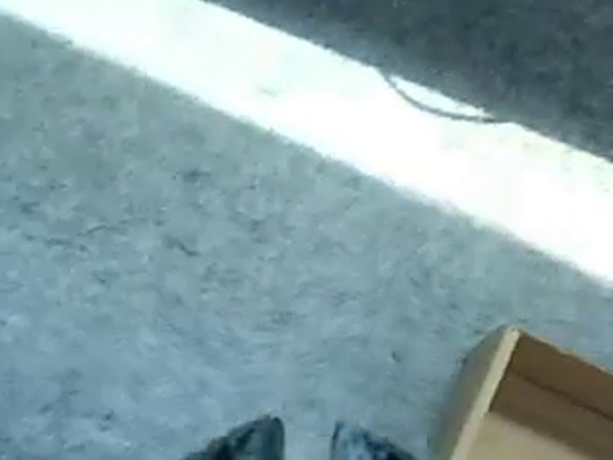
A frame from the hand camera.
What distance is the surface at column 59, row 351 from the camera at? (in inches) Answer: 12.6 inches.
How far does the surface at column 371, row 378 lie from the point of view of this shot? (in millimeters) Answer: 325 millimeters.
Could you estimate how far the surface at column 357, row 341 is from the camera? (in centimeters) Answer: 33.0 centimeters.
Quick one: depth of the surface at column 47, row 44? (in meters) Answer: 0.359 meters.
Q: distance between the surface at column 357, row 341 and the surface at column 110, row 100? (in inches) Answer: 5.3 inches.
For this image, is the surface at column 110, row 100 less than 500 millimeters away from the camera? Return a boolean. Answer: True
